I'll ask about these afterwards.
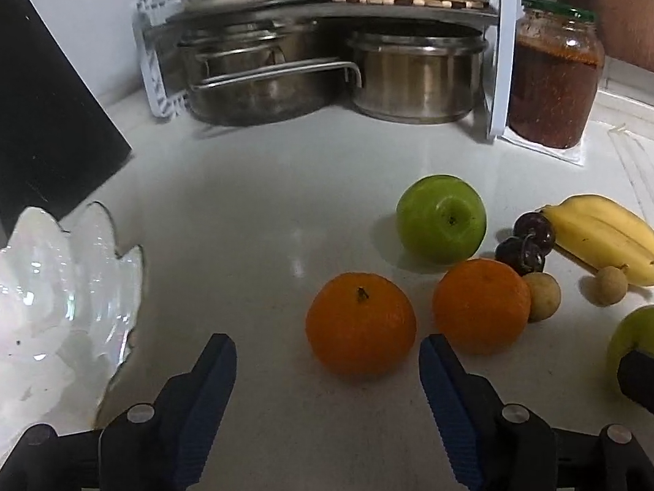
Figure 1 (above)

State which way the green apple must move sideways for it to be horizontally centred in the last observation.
Left.
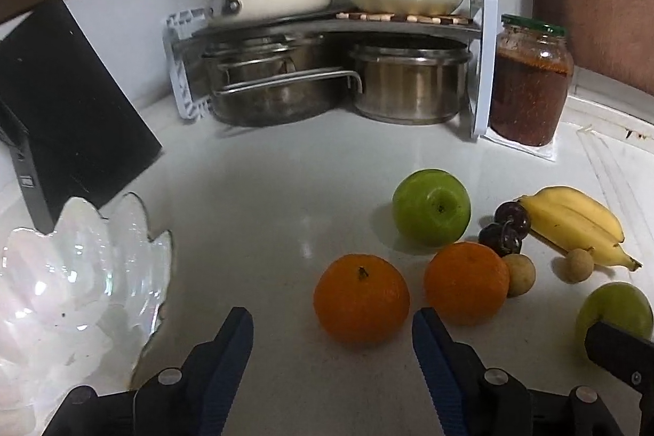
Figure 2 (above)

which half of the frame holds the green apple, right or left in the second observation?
Right.
